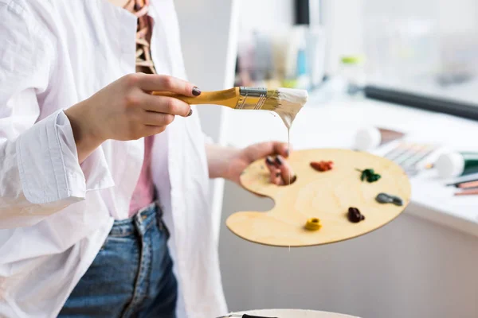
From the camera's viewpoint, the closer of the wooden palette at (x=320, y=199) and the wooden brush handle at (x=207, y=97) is the wooden brush handle.
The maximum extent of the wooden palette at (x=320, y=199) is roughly 26 centimeters.
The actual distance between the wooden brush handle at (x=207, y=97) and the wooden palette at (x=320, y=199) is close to 29 centimeters.
